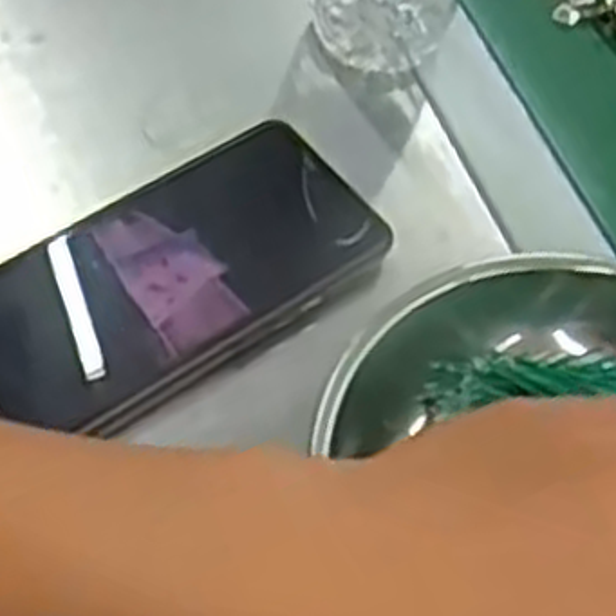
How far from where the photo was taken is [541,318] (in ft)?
1.431

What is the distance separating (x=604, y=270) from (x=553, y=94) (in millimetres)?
173

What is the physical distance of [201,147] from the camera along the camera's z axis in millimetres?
501

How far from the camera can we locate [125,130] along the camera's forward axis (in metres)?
0.514

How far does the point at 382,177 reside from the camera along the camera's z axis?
0.606 metres

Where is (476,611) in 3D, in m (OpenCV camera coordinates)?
(0.040, 0.073, 0.307)

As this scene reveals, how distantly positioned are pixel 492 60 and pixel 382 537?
0.325 meters

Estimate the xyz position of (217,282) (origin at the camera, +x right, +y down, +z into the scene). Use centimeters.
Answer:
(-3.4, -1.0, 45.9)

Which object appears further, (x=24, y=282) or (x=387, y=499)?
(x=24, y=282)

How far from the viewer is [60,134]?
0.506m

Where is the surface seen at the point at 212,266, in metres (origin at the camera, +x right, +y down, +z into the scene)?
(-0.036, -0.016, 0.461)

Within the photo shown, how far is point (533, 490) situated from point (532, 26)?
1.111 ft

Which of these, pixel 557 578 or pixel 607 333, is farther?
pixel 607 333

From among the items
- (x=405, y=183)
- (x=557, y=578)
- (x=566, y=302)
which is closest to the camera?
(x=557, y=578)

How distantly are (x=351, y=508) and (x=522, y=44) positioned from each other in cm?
34.4

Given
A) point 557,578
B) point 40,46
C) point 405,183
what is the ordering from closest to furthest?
point 557,578 → point 40,46 → point 405,183

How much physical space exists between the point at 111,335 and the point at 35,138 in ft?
0.351

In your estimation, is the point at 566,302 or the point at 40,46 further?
the point at 40,46

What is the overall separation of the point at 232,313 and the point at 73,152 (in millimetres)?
106

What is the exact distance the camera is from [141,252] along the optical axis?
1.516 feet

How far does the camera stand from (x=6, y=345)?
436mm

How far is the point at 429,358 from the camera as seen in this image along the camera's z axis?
0.447m

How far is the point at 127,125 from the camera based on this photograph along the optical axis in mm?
515
